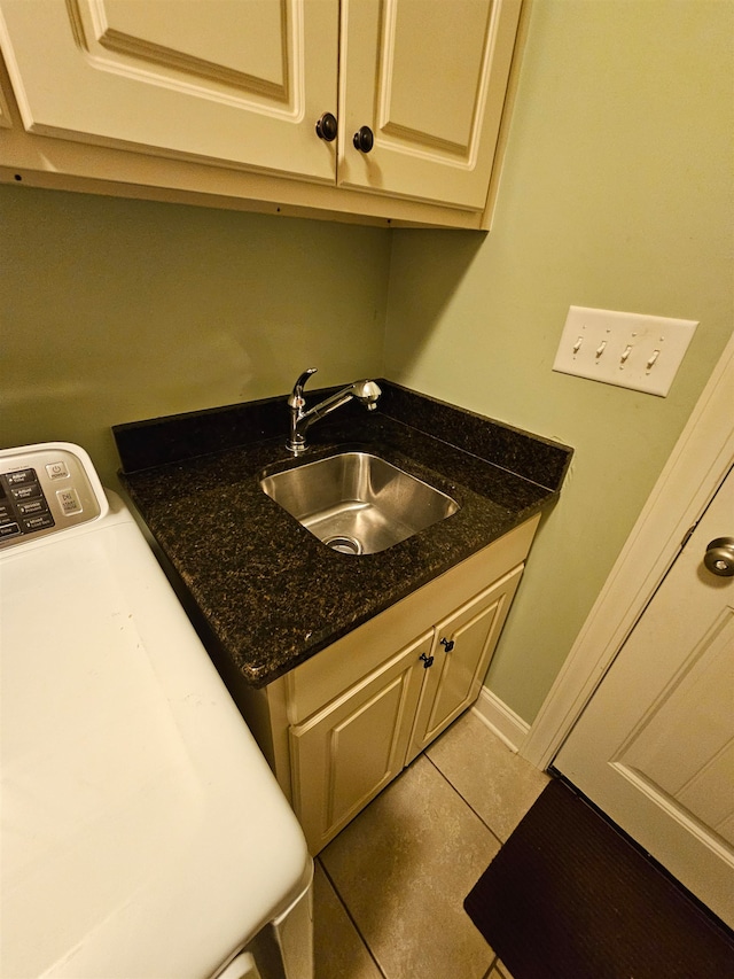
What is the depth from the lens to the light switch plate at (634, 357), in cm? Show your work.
Edges: (562, 330), (683, 358)
Physical size parallel to the image plane: about 24.8 cm
Size in pixels = sqrt((683 - 562)^2 + (358 - 330)^2) = 124 px
Focal length: about 400 px
Depth = focal length * physical size / size in pixels = 400 * 24.8 / 124 = 80.0 cm
